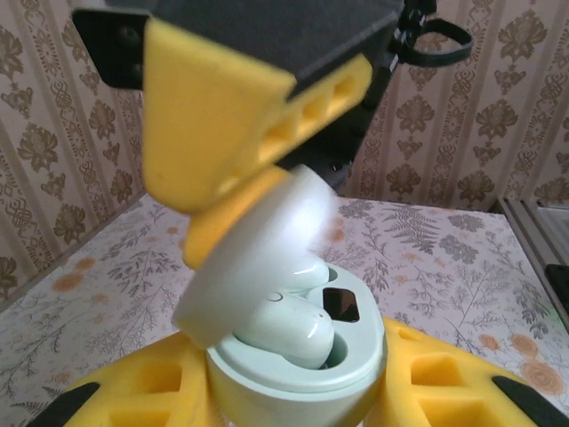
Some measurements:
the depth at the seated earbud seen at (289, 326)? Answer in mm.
66 mm
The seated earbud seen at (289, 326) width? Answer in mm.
16 mm
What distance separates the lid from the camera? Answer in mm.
63 mm
